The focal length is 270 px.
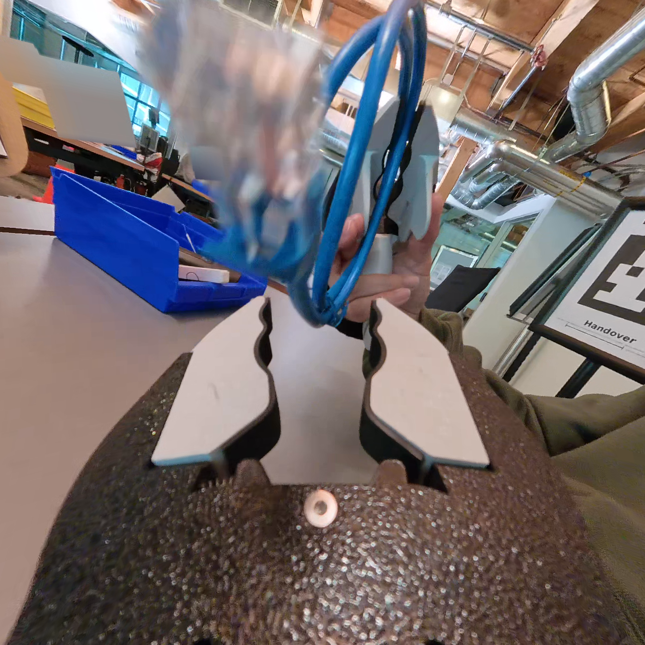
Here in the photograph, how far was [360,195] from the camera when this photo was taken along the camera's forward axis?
0.554ft

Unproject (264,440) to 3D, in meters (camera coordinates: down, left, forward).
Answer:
(0.031, 0.015, 0.071)

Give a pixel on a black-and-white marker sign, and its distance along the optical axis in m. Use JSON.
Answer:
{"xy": [614, 279], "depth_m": 0.525}

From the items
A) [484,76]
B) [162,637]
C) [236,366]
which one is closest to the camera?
[162,637]

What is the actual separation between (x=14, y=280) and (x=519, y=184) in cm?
556.8

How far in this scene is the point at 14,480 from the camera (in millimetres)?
144

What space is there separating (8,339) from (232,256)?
0.953 ft

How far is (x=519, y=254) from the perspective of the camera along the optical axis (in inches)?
138.02

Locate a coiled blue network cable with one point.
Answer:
(352, 195)

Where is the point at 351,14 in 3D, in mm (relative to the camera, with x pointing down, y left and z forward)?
(-3849, -359, 3383)

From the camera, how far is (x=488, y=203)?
4397 millimetres

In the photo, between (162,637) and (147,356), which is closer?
(162,637)

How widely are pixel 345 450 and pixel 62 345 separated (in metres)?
0.282

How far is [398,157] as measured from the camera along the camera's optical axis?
161 mm

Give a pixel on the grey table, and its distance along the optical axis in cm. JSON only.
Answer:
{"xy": [70, 331], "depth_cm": 26.1}

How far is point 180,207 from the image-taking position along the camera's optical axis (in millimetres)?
3217

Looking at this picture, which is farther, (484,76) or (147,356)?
(484,76)

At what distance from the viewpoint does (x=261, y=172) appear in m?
0.048

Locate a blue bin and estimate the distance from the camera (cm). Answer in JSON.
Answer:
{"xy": [139, 244], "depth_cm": 35.4}

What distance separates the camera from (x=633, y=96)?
2.770 meters

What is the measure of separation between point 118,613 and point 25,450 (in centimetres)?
19.2
